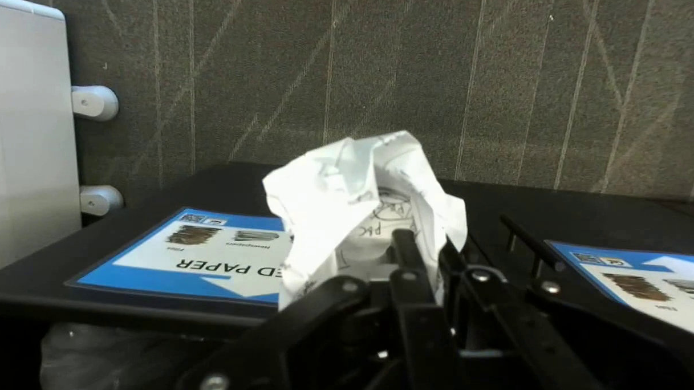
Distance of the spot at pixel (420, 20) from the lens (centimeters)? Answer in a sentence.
The distance from the camera to the spot at pixel (420, 20) is 81.8 cm.
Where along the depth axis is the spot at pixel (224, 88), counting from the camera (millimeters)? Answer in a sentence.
The z-distance from the camera to the spot at pixel (224, 88) is 873 mm.
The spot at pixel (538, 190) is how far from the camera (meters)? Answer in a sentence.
The spot at pixel (538, 190) sits 0.857 m from the camera.
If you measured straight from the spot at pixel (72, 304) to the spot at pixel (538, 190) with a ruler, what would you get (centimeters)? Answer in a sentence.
As the crow flies, the spot at pixel (72, 304) to the spot at pixel (538, 190) is 81.2 cm.
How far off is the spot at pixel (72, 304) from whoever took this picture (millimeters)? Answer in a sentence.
The camera sees the spot at pixel (72, 304) at a depth of 318 mm.
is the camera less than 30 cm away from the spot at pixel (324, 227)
Yes
